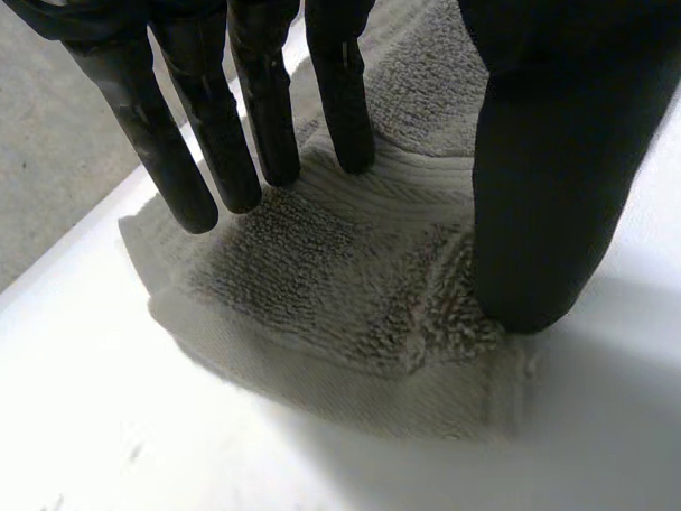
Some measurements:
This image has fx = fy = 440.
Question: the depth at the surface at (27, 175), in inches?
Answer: 23.9 in.

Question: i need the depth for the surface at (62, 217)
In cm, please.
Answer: Maybe 63.9 cm.

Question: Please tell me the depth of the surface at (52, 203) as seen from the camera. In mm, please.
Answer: About 629 mm from the camera.

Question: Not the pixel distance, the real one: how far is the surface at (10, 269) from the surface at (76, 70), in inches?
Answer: About 11.8 in, straight-line.

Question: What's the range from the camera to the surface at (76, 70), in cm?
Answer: Its depth is about 61.7 cm.

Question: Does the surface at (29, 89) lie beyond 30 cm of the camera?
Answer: yes

